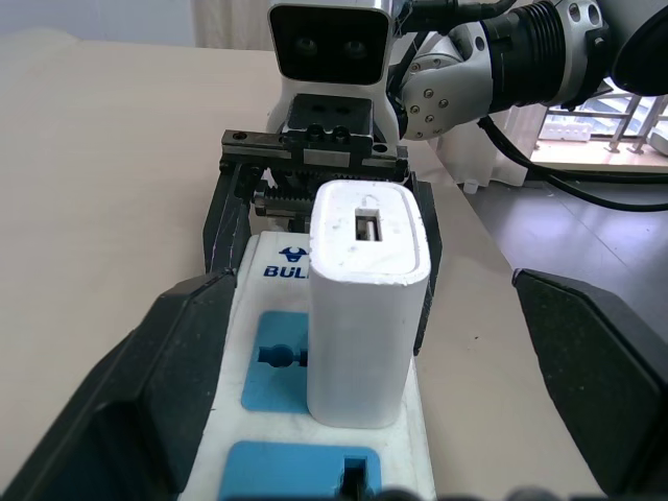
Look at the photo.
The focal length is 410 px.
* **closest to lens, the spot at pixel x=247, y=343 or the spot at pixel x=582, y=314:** The spot at pixel x=582, y=314
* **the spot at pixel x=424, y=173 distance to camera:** 0.305m
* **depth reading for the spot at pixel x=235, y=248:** 0.150m
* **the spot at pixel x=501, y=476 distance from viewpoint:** 0.128m
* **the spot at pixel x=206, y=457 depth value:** 0.096m
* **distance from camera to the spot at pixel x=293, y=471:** 0.094m
